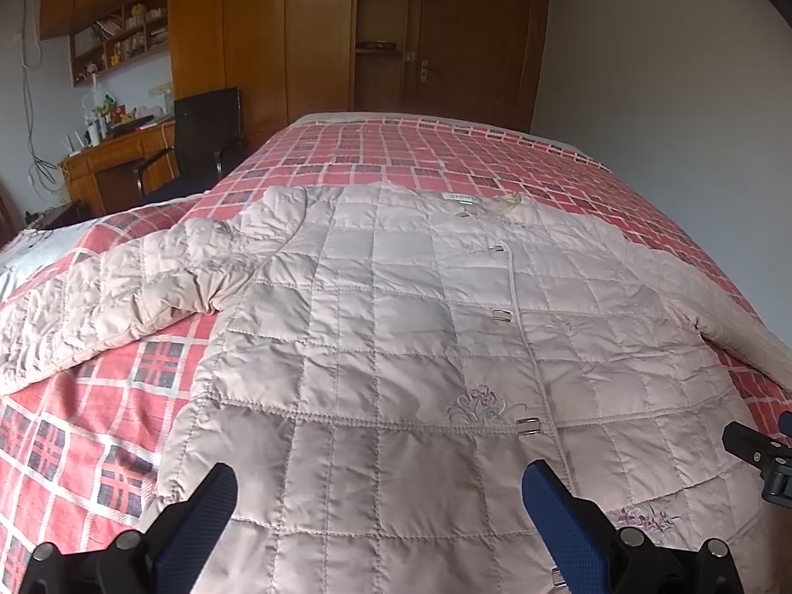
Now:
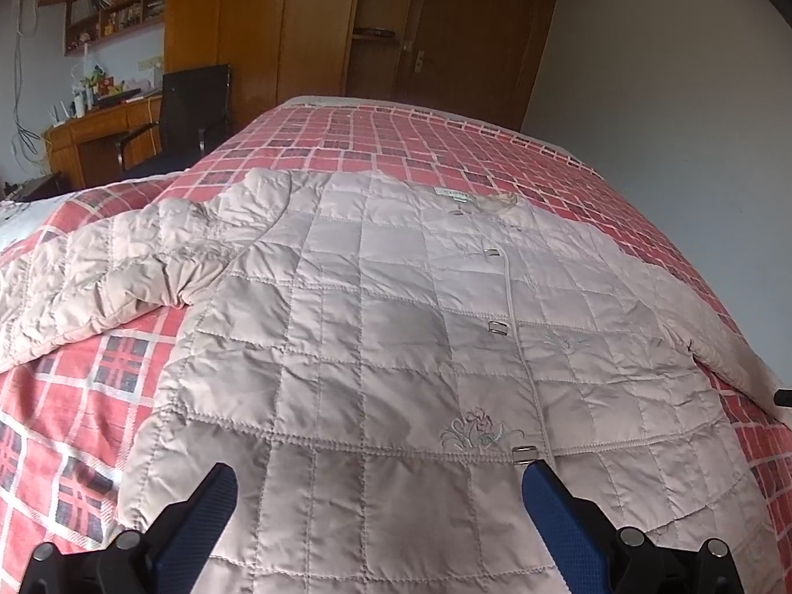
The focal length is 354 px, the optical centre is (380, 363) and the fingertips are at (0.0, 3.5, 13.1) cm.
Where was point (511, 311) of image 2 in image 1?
[515, 300]
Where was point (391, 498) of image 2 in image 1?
[402, 465]
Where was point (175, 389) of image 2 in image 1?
[210, 379]
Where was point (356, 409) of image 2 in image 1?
[370, 390]
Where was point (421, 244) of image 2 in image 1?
[429, 245]
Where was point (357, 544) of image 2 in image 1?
[371, 505]
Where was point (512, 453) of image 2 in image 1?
[516, 426]
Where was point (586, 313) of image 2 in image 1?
[589, 298]
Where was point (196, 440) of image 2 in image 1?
[229, 420]
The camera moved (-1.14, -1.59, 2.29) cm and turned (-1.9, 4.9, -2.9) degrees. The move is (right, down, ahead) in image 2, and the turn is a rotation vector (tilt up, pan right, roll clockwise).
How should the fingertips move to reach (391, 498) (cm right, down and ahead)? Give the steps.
Same point in image 1: (402, 465)
Lens distortion: too large to triangulate
Depth ≈ 15.4 cm
Right of the camera ≈ 0.5 cm
Down from the camera ≈ 6.2 cm
Offset = (right, down, depth) − fingertips = (0.5, 6.2, 15.4) − (0.0, 3.5, 13.1) = (0.5, 2.7, 2.3) cm
Between the fingers? no
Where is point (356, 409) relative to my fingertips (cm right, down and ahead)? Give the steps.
Same point in image 1: (370, 390)
Lens distortion: small
Without the rotation = (370, 390) rotated by (1.9, -4.9, 2.9) degrees = (339, 377)
Disparity in y = 377 − 409 = -32 px
Pixels from centre = 377 − 363 = 14 px
Depth = (focal length × move down − pixels from centre × move ahead) ÷ disparity = (354 × (-1.59) − 14 × 2.29) ÷ (-32) = (-562.86 − 32.06) ÷ (-32) = -594.92 ÷ (-32) = 18.6 cm
Right of the camera = (x − centre x) × depth ÷ focal length = (356 − 380) × 18.6 ÷ 354 = -1.3 cm
Down from the camera = (y − centre y) × depth ÷ focal length = (409 − 363) × 18.6 ÷ 354 = 2.4 cm
Offset = (right, down, depth) − fingertips = (-1.3, 2.4, 18.6) − (0.0, 3.5, 13.1) = (-1.3, -1.1, 5.5) cm
Between the fingers? no
